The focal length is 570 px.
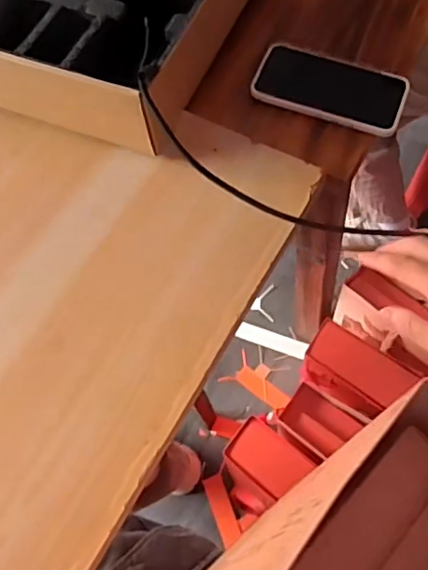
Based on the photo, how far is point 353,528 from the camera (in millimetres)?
268

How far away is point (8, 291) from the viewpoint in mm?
529

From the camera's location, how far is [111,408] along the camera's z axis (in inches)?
18.66

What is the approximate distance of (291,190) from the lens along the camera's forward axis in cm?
52.9

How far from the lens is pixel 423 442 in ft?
1.006

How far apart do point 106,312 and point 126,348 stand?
40mm

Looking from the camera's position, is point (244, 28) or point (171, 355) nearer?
point (171, 355)

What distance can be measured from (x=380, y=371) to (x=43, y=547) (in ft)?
1.882

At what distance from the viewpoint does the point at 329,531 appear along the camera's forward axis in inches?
10.40

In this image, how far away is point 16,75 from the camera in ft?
1.754

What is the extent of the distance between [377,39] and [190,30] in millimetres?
217

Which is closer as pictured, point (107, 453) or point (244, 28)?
point (107, 453)

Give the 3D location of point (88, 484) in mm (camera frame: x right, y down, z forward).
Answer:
(-94, 151, 448)

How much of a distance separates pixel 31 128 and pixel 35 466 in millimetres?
335

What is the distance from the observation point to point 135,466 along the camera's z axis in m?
0.447

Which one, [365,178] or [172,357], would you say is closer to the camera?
[172,357]

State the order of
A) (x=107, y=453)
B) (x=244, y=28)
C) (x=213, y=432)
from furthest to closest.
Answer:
(x=213, y=432) > (x=244, y=28) > (x=107, y=453)

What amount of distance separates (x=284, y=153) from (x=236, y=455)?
1.496ft

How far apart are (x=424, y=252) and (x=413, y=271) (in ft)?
0.104

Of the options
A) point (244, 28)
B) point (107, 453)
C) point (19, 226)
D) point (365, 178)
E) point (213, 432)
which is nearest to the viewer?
point (107, 453)

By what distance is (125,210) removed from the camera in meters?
0.543

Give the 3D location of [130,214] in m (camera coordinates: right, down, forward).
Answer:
(-0.078, -0.068, 0.541)

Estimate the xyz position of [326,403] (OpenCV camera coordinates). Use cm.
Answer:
(16.8, 17.4, 83.4)
